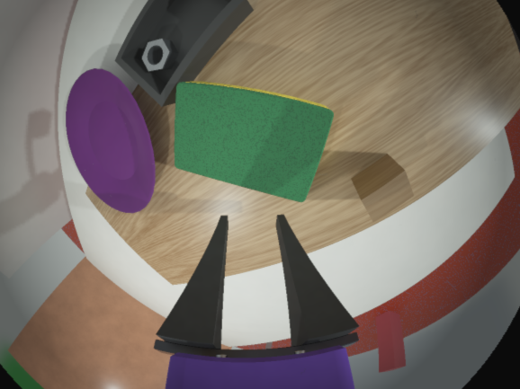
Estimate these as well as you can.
How deep is the plate at pixel (110, 141) relative to the fingertips, in the gripper's pointing direction? about 6.5 centimetres
Homework: in the wrist camera image, how far above or below the gripper axis is the block at pixel (382, 187)? 5.1 centimetres up
Along the hand's own axes, what displacement gets it to the sponge at pixel (250, 137)? 0.3 centimetres left, 7.4 centimetres up, 0.6 centimetres back
The nut at pixel (153, 55): does the gripper go up or down in its camera picture to point straight at it? up
Would the gripper have to move left or right to meet the tray at pixel (182, 25)? left
in gripper-cam coordinates, is the tray at pixel (182, 25) an up move or a down move? up
